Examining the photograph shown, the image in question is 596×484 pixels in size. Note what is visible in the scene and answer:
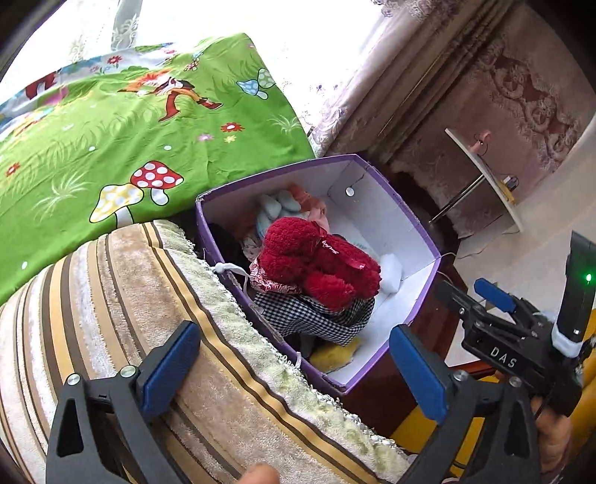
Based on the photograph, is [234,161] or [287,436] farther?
[234,161]

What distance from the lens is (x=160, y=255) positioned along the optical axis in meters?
0.141

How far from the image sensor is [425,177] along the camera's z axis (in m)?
1.506

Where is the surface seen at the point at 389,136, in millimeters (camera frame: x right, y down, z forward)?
(694, -874, 1401)

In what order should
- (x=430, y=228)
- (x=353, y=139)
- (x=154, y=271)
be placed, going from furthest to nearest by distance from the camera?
(x=430, y=228)
(x=353, y=139)
(x=154, y=271)

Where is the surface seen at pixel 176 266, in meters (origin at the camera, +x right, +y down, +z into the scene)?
(-0.078, 0.006, 0.139)

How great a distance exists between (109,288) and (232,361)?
0.081m

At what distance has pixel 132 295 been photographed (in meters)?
0.102

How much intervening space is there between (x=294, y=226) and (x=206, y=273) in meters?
0.092

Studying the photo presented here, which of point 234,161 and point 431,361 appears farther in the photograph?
point 234,161

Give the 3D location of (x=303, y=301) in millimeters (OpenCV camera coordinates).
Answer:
(10, 43, 222)

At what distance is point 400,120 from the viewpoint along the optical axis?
126.9 cm

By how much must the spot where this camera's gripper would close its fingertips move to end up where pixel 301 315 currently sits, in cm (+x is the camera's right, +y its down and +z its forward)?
(0.8, 2.2, 8.9)

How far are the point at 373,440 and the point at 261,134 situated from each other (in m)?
0.382

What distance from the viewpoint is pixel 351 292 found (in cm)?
20.0

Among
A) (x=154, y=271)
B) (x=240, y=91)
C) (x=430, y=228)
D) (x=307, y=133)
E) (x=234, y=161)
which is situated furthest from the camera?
(x=430, y=228)

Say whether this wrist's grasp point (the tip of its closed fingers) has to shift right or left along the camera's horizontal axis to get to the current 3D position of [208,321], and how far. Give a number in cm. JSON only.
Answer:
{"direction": "left", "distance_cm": 4.6}

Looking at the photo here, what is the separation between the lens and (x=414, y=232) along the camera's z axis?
1.184ft

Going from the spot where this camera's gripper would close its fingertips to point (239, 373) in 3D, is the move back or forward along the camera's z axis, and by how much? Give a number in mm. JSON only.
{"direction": "back", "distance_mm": 31}

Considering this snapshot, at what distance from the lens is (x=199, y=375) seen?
88 mm

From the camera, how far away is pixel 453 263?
1.372 metres

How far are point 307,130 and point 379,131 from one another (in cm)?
62.1

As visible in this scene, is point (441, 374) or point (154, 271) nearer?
point (441, 374)

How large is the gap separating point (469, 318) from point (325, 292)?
0.417ft

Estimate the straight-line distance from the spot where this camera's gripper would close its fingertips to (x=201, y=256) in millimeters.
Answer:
116

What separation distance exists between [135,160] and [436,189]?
189.9 cm

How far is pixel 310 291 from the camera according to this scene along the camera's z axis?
0.701 ft
